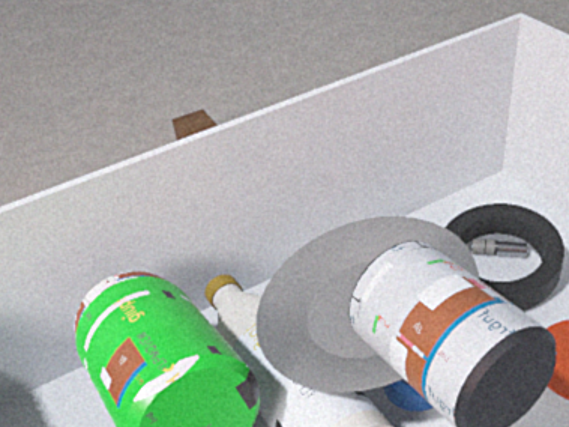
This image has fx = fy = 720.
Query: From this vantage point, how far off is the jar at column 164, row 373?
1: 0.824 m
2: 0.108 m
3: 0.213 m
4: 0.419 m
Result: 4
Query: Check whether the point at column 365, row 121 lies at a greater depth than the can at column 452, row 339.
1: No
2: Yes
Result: 2
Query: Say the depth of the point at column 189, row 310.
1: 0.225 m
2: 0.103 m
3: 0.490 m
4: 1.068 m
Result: 3
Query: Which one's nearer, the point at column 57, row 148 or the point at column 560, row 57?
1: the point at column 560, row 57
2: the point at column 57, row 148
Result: 1
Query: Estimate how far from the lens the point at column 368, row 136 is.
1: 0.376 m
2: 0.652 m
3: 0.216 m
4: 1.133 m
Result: 2
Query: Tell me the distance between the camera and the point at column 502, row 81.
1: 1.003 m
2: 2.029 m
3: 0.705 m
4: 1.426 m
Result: 3
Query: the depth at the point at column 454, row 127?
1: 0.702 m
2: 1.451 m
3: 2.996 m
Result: 1
